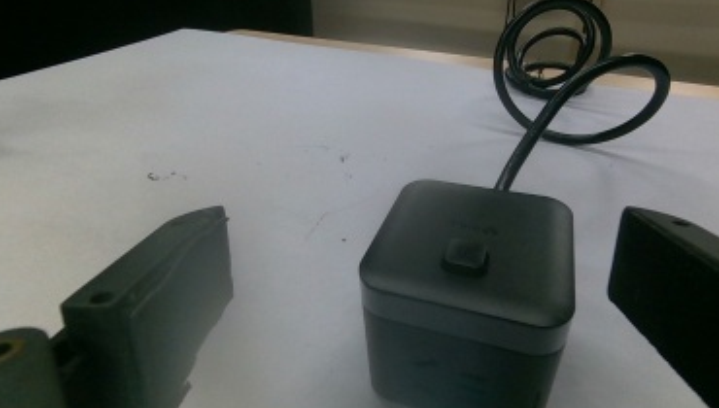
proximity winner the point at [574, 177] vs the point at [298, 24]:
point at [574, 177]
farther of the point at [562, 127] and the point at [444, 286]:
point at [562, 127]
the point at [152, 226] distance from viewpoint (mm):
244
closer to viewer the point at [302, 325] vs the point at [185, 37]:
point at [302, 325]
